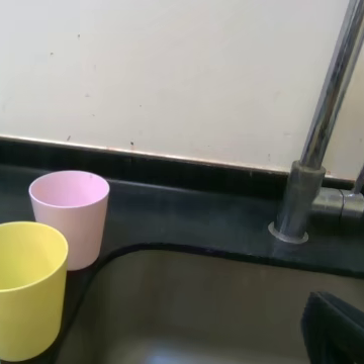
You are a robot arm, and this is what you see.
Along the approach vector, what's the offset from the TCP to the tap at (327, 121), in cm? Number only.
26.5

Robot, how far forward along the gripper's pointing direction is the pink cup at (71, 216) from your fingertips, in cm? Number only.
17.5

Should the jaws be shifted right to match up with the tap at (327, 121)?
Yes.

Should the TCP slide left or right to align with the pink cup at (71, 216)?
left

